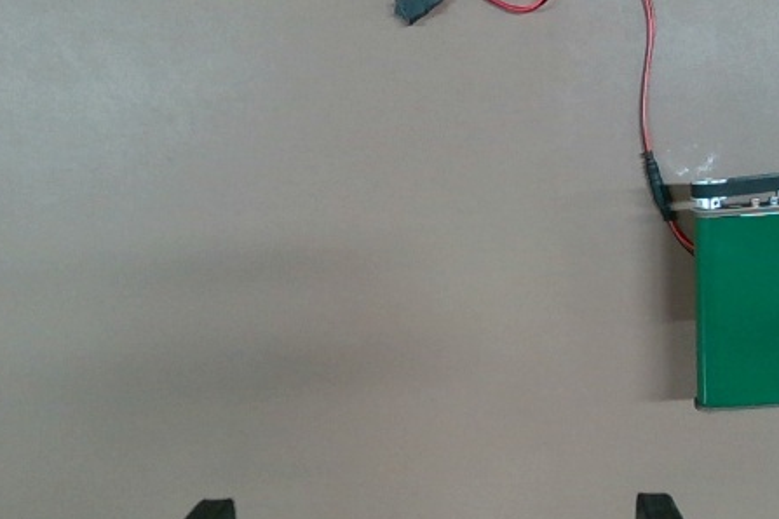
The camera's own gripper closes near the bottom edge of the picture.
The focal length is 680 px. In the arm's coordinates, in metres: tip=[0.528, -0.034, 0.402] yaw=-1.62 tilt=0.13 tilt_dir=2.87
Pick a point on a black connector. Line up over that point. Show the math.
Black connector: pixel (417, 4)
Going straight down, the gripper lands at: (484, 227)
Gap right in the image ≈ -0.049 m
Gap up in the image ≈ 0.177 m
Image right, in the arm's axes = (cos(yaw), sin(yaw)) = (cos(-1.62), sin(-1.62)) = (-0.049, -0.999)
Image up, in the arm's axes = (-sin(yaw), cos(yaw)) = (0.999, -0.049)
Move = gap right × image right + gap up × image up = -0.049 × (-0.049, -0.999) + 0.177 × (0.999, -0.049) = (0.179, 0.040) m
New position = tip + move = (0.528, -0.034) + (0.179, 0.040) = (0.707, 0.006) m
Distance to move = √(0.179² + 0.040²) = 0.183 m
Lined up to begin with (within 0.02 m)? 0.183 ≥ 0.02, so no
